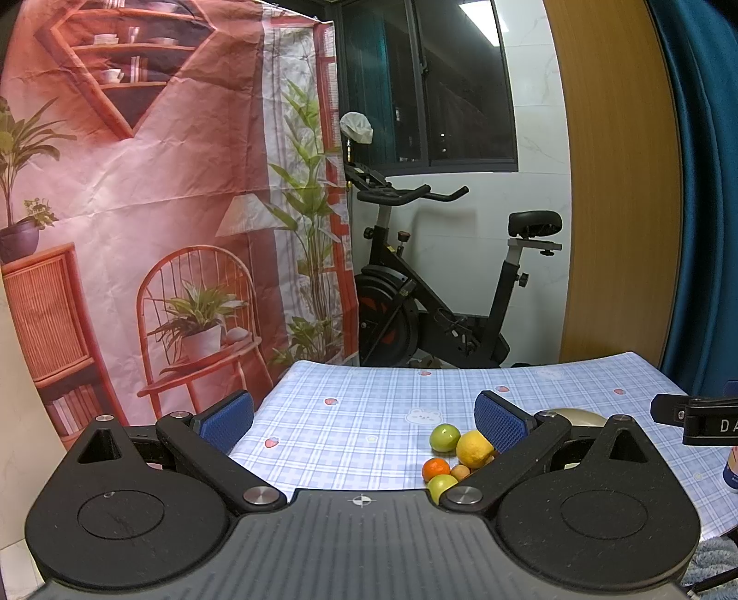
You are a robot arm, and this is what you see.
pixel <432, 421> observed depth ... 57.9 centimetres
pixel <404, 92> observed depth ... 157.4 centimetres
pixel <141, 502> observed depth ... 4.9 centimetres
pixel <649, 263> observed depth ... 62.0 centimetres
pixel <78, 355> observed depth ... 61.9 centimetres
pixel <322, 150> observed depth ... 119.4 centimetres
